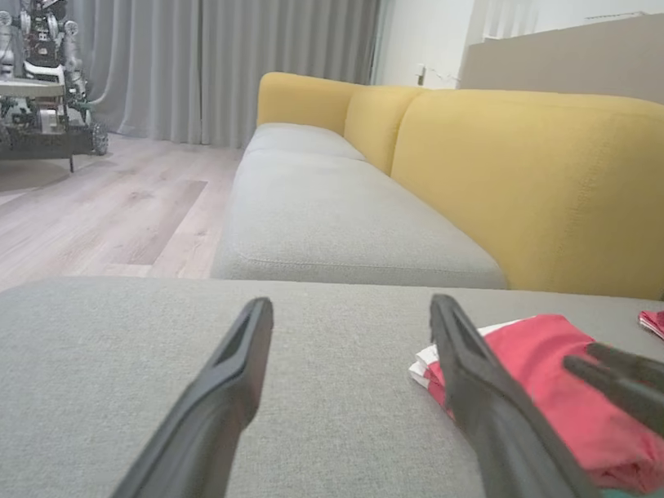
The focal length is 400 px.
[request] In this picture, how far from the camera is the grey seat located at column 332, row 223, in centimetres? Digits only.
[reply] 80.8
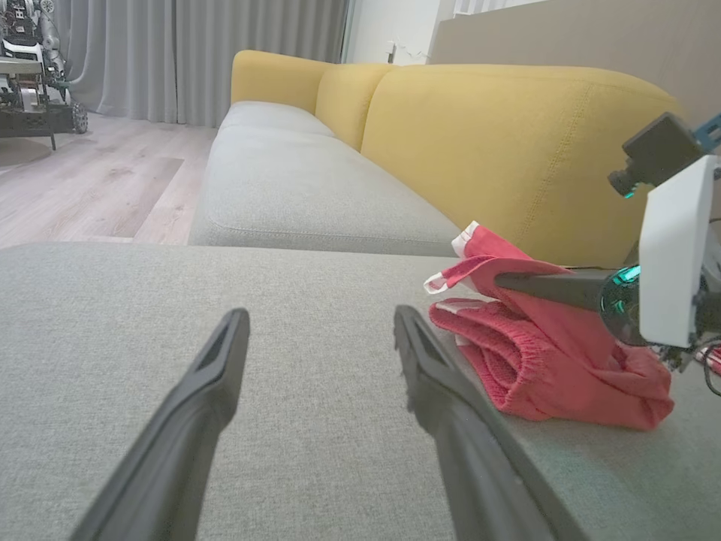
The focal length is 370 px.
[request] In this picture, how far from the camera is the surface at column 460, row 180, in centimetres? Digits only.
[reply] 93.1
